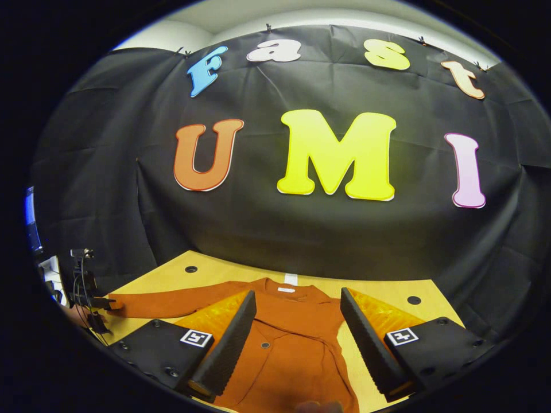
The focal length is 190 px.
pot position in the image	pot not visible
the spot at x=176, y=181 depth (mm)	666
